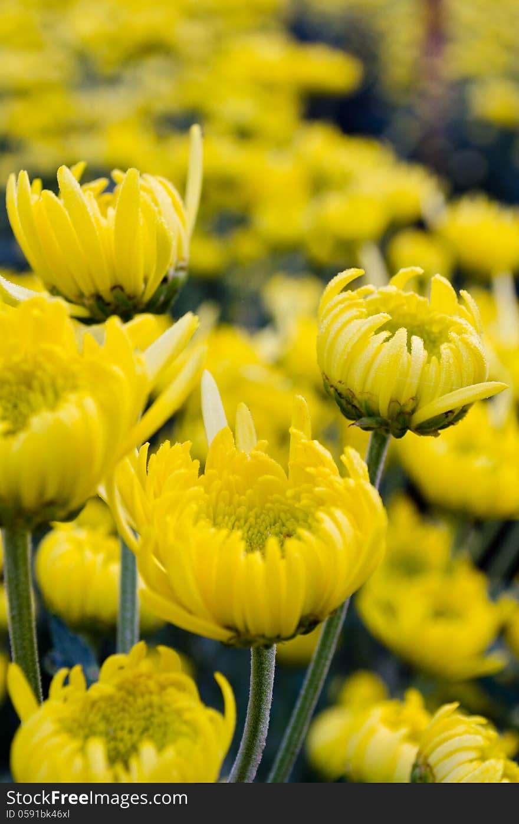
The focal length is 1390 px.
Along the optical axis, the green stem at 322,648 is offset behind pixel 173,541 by 50 millimetres.
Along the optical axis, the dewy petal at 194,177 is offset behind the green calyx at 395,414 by 50 millimetres.
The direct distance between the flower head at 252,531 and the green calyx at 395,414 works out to 49 millimetres.
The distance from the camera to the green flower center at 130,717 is 262 millimetres.
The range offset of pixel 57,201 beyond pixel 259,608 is 55 millimetres.
